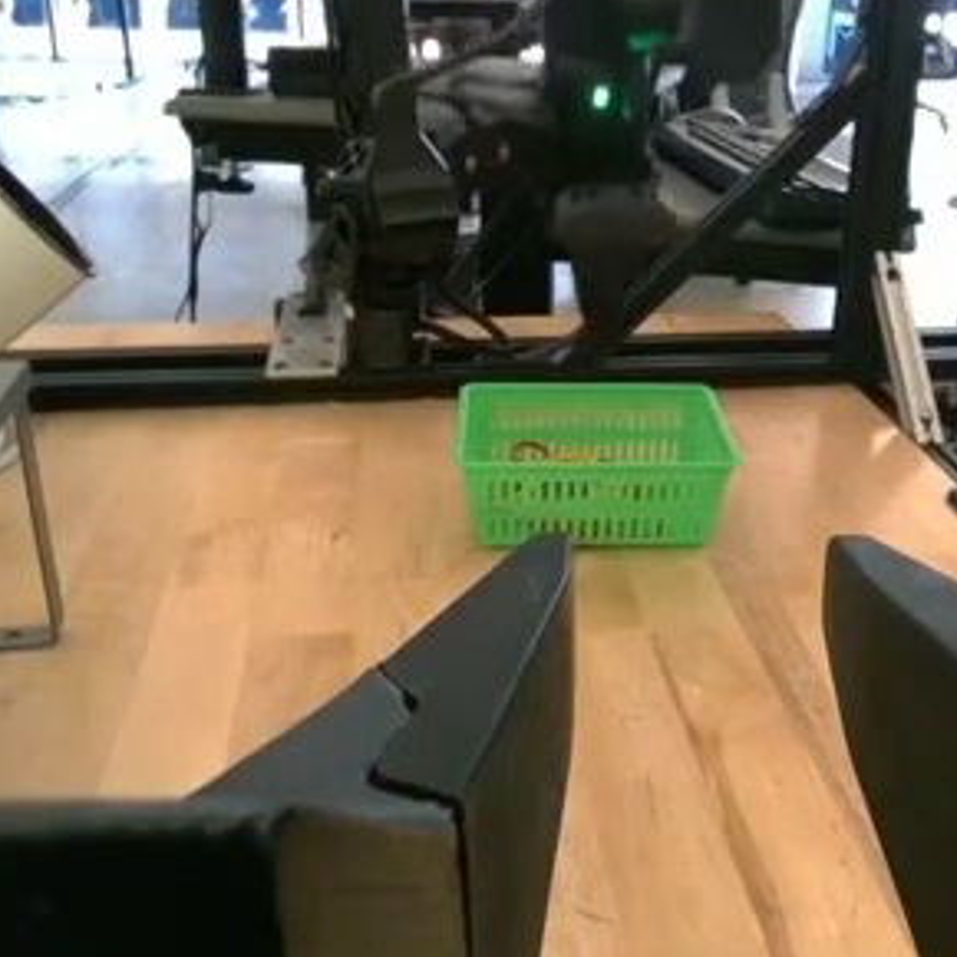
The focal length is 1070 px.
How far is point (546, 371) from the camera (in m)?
0.791
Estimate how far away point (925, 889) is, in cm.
8.2
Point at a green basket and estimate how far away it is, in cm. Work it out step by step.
Location: (585, 470)
Opposite edges: (463, 465), (734, 465)
Apparent span = 734 - 463 = 271 px
Physical span: about 14.4 cm
Distance = focal length * physical span / apparent span = 1070 * 14.4 / 271 = 56.9 cm
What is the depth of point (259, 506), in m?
0.622
